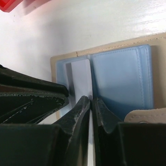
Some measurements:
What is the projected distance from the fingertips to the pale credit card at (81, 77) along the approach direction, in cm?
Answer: 2.6 centimetres
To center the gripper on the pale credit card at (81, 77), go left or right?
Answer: left
